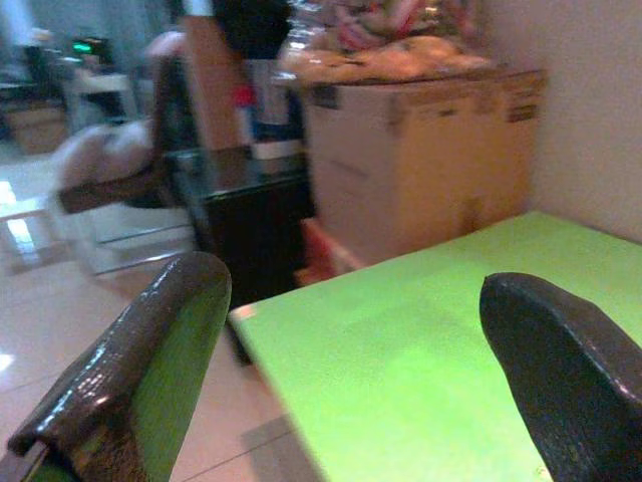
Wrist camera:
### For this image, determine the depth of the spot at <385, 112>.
Somewhere near 0.625 m.

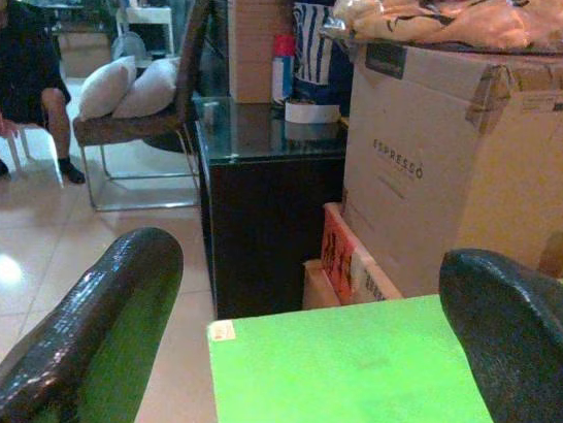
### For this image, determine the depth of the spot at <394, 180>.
Somewhere near 0.620 m.

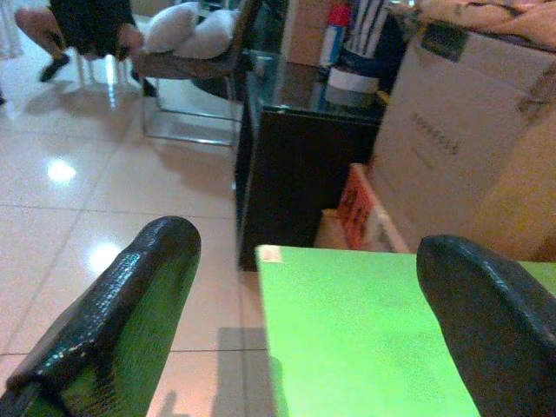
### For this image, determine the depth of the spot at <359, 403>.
Somewhere near 0.280 m.

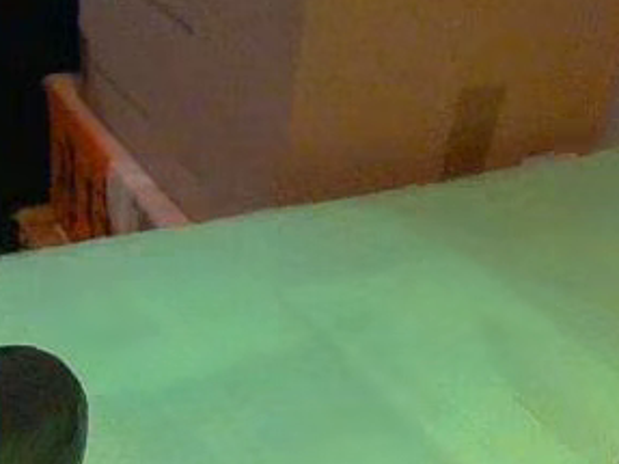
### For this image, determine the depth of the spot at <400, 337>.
Somewhere near 0.427 m.

